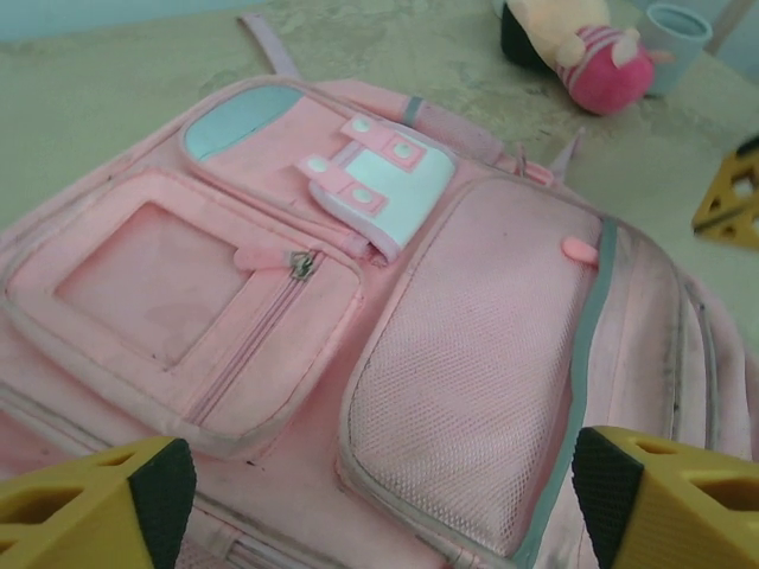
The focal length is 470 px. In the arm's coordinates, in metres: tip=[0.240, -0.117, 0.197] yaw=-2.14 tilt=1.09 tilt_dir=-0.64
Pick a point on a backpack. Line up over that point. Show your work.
Backpack: at (317, 283)
Going straight down, the gripper lands at: (347, 536)
Gap right in the picture ≈ -0.021 m
Gap up in the picture ≈ 0.110 m
Picture right, in the arm's axes = (cos(yaw), sin(yaw)) = (cos(-2.14), sin(-2.14)) = (-0.539, -0.842)
Picture up, in the arm's axes = (-sin(yaw), cos(yaw)) = (0.842, -0.539)
Move = gap right * picture right + gap up * picture up = -0.021 * (-0.539, -0.842) + 0.110 * (0.842, -0.539) = (0.104, -0.042) m
Target = tip + move = (0.240, -0.117) + (0.104, -0.042) = (0.344, -0.159) m
Distance to move = sqrt(0.104^2 + (-0.042)^2) = 0.112 m
Lined up before the move (within 0.02 m)? 0.112 >= 0.02, so no
